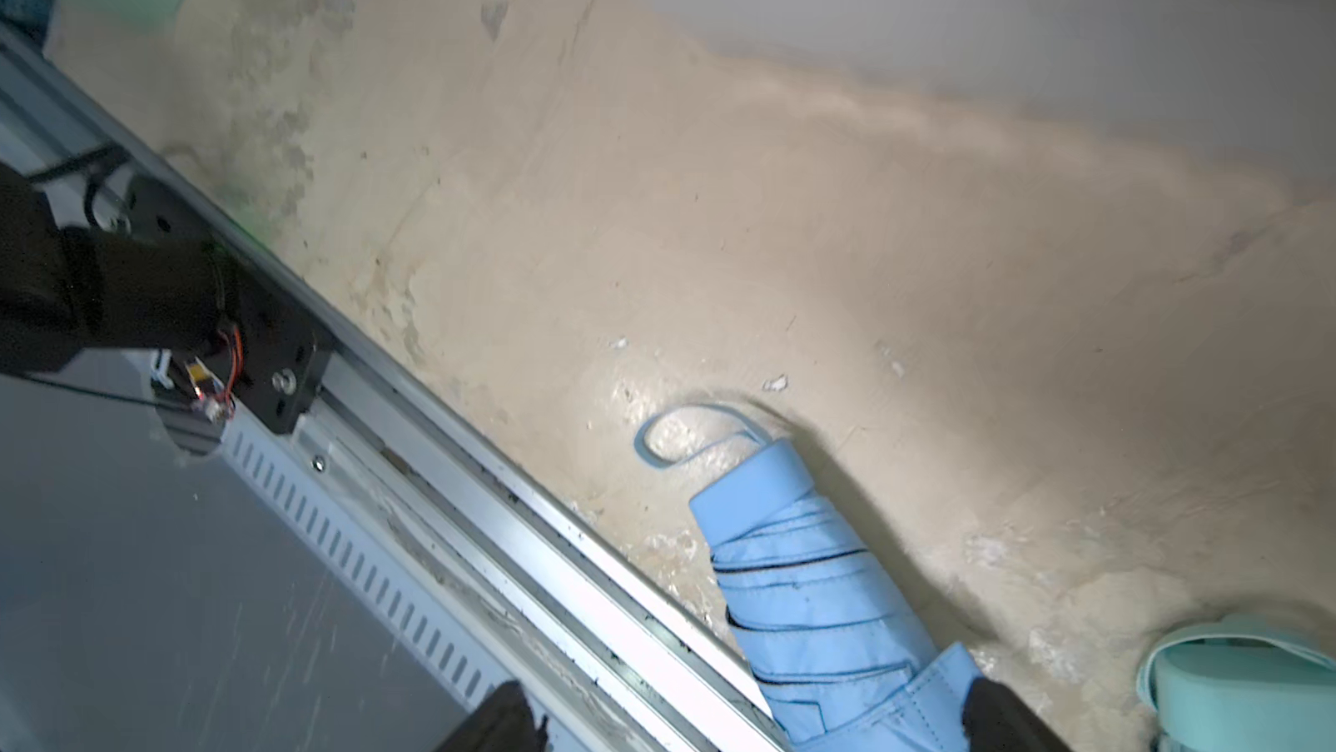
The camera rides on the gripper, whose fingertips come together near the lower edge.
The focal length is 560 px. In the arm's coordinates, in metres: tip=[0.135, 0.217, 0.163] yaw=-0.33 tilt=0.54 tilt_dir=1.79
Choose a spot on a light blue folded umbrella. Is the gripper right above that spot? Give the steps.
Light blue folded umbrella: at (826, 640)
Where the gripper would land: (854, 542)
Offset right in the image ≈ -0.008 m
Offset up in the image ≈ -0.032 m
Image right, in the arm's axes = (cos(yaw), sin(yaw)) = (cos(-0.33), sin(-0.33)) = (0.946, -0.324)
Image up, in the arm's axes = (-sin(yaw), cos(yaw)) = (0.324, 0.946)
Move = offset right × image right + offset up × image up = -0.008 × (0.946, -0.324) + (-0.032) × (0.324, 0.946) = (-0.018, -0.028) m
Goal = tip + move = (0.135, 0.217) + (-0.018, -0.028) = (0.117, 0.189) m
Distance to move = √((-0.018)² + (-0.028)²) = 0.033 m
Lined up (within 0.02 m)? 0.033 ≥ 0.02, so no
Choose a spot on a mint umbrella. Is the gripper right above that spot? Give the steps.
Mint umbrella: at (1259, 736)
Where the gripper would land: (854, 542)
Offset right in the image ≈ 0.125 m
Offset up in the image ≈ -0.045 m
Image right, in the arm's axes = (cos(yaw), sin(yaw)) = (cos(-0.33), sin(-0.33)) = (0.946, -0.324)
Image up, in the arm's axes = (-sin(yaw), cos(yaw)) = (0.324, 0.946)
Move = offset right × image right + offset up × image up = 0.125 × (0.946, -0.324) + (-0.045) × (0.324, 0.946) = (0.104, -0.083) m
Goal = tip + move = (0.135, 0.217) + (0.104, -0.083) = (0.239, 0.134) m
Distance to move = √(0.104² + (-0.083)²) = 0.133 m
Lined up (within 0.02 m)? 0.133 ≥ 0.02, so no
